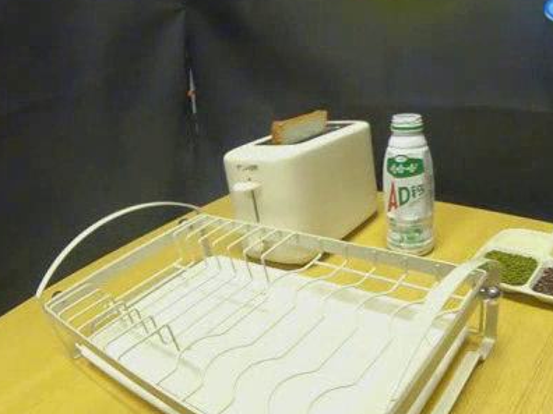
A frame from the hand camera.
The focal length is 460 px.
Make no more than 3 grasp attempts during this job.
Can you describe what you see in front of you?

A white wire dish rack stands on a yellowish table in front of a white toaster with a slice of bread, a white and green bottle, and a divided tray of small green and dark items, with a dark backdrop behind.

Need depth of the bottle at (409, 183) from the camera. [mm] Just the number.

505

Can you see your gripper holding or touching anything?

No, nothing visible

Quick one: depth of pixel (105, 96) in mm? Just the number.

898

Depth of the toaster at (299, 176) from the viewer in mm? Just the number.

520

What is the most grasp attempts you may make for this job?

3 attempts

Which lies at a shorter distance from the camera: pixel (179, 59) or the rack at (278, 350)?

rack at (278, 350)

